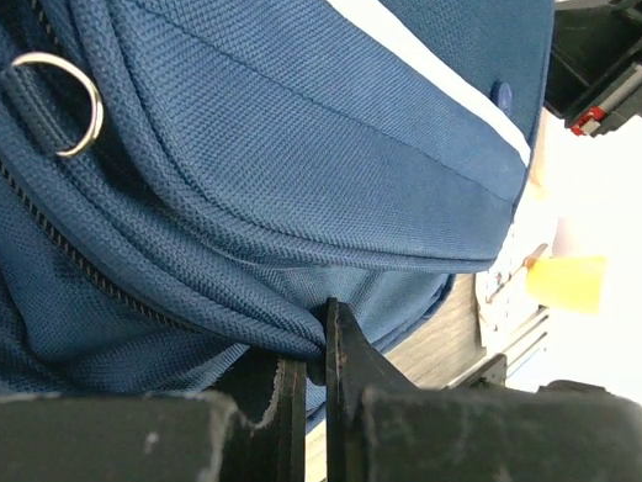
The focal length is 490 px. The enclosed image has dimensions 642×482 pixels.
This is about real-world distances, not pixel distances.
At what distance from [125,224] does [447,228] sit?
11.3cm

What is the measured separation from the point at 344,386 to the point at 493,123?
0.469ft

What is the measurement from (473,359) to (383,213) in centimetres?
50.9

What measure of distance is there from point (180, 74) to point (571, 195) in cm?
80.0

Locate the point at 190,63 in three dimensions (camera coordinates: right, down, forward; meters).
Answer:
(-0.024, -0.032, 0.087)

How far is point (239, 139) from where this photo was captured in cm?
9.6

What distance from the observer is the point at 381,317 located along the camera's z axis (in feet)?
0.543

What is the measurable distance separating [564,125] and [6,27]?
0.293 m

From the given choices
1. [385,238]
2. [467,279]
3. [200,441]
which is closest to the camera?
[200,441]

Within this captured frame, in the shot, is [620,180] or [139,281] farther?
[620,180]

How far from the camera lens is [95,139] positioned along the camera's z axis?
8.3 cm

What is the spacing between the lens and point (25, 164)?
8.1 centimetres

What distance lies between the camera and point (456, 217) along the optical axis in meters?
0.172

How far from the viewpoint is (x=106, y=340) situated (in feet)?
0.348

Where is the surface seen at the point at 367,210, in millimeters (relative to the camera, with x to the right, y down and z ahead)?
(12, -8, 129)

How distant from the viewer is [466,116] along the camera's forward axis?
0.551ft

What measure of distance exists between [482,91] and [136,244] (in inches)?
5.61

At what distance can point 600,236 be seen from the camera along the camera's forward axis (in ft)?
2.444

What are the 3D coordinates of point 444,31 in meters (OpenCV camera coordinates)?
(0.039, -0.066, 0.152)

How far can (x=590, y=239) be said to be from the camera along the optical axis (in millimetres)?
755

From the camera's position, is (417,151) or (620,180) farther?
(620,180)

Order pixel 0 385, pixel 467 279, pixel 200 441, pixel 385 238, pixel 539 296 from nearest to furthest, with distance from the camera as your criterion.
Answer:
1. pixel 200 441
2. pixel 0 385
3. pixel 385 238
4. pixel 467 279
5. pixel 539 296

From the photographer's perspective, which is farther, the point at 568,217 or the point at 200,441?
the point at 568,217
